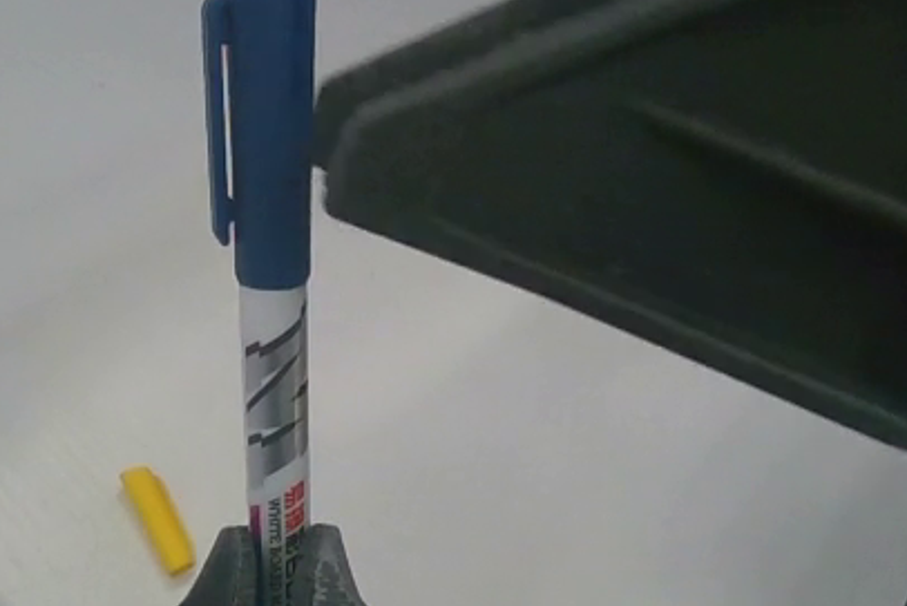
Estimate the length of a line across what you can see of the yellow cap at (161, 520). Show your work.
Actual size ≈ 4.2 cm
Edges: (134, 468), (187, 570)
Apparent size = √((187 - 134)² + (570 - 468)²) = 115 px
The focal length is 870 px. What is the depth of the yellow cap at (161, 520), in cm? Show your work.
Depth = focal length × actual size / apparent size = 870 × 4.2 / 115 = 31.8 cm
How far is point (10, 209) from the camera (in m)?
0.369
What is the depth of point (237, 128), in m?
0.110
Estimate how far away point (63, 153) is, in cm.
39.4
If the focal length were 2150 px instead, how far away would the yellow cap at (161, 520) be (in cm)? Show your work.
Depth = focal length × actual size / apparent size = 2150 × 4.2 / 115 = 78.5 cm
